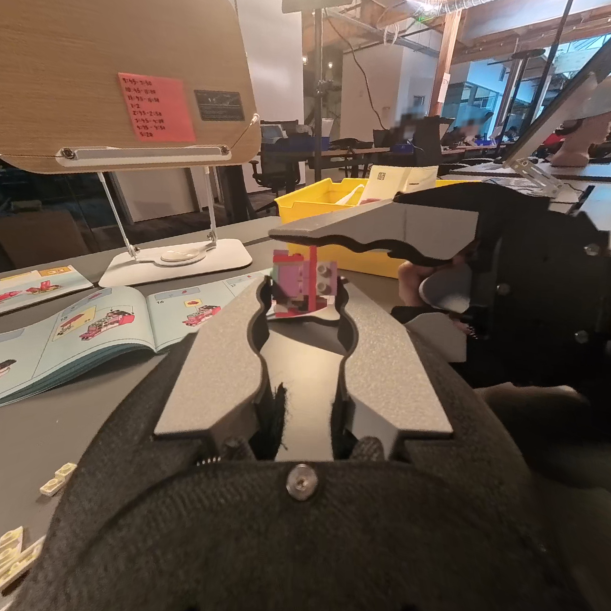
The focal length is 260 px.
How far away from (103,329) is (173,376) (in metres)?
0.23

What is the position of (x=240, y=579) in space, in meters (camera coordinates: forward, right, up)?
(0.039, -0.010, -0.041)

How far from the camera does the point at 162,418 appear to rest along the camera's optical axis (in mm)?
65

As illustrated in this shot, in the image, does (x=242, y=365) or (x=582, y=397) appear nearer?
(x=242, y=365)

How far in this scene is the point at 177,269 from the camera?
0.42 meters

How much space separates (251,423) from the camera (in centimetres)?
7.0

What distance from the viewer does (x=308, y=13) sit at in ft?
15.27

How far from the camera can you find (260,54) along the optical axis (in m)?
4.26

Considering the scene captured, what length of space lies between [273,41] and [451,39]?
123.46 inches

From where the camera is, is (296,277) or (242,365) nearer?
(242,365)

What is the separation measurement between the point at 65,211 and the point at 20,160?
2645 millimetres

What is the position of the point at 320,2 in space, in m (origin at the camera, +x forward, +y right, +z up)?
(0.638, 0.037, 0.743)

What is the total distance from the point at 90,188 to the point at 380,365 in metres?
4.50

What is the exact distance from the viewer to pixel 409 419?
0.215 ft

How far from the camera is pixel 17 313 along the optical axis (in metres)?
0.32

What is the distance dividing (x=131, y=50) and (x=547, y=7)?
6519 millimetres

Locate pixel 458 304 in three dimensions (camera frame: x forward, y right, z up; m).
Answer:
(0.143, 0.084, 0.000)

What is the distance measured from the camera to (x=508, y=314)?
0.12m

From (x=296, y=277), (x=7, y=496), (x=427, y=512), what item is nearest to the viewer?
(x=427, y=512)

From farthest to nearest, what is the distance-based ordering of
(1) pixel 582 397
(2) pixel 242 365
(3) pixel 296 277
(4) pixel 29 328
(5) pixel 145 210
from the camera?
(5) pixel 145 210 > (4) pixel 29 328 > (1) pixel 582 397 > (3) pixel 296 277 > (2) pixel 242 365

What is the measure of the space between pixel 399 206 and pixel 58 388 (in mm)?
292

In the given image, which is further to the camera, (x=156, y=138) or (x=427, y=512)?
(x=156, y=138)

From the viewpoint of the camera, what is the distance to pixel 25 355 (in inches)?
9.77
